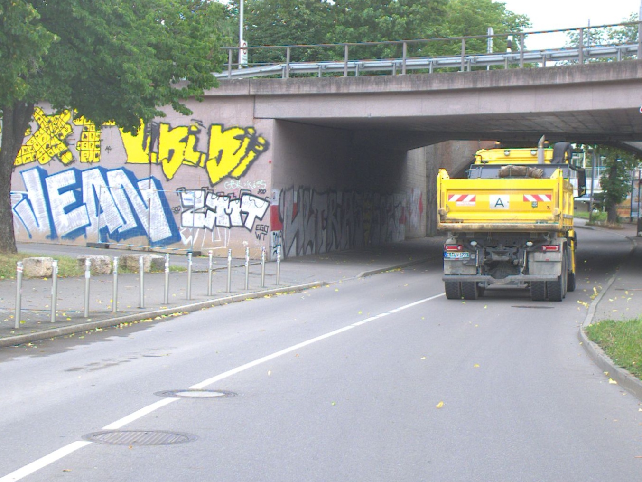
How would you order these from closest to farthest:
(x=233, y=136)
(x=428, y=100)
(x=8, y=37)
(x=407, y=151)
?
(x=8, y=37) < (x=428, y=100) < (x=233, y=136) < (x=407, y=151)

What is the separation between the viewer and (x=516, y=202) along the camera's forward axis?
107 ft

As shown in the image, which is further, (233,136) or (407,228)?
(407,228)

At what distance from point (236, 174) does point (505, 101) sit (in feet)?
31.9

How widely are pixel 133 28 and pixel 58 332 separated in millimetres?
15802

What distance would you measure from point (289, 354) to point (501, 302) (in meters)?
14.0

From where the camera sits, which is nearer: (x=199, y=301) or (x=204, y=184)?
(x=199, y=301)

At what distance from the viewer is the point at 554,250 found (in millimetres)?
33145

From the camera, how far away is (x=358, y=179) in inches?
2452

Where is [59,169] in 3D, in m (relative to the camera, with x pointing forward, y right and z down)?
(53.76, -8.67, -2.35)

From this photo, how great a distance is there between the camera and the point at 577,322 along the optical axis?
2788 centimetres

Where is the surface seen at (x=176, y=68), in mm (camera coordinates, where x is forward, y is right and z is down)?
(37923, -3384, -3997)

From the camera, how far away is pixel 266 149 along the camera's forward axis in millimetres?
50772

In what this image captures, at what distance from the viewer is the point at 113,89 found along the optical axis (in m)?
38.8

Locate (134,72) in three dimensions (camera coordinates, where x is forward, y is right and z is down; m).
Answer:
(36.44, -4.18, -3.75)

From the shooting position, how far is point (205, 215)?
51.8 m

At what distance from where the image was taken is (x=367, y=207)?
64.2m

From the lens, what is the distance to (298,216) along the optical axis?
52.3 m

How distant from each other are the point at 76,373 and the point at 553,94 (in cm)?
2980

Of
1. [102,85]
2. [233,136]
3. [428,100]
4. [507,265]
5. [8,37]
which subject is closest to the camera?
[8,37]

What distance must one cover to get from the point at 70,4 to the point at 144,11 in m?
1.76

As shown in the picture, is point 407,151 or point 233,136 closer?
point 233,136

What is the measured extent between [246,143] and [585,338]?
27937 millimetres
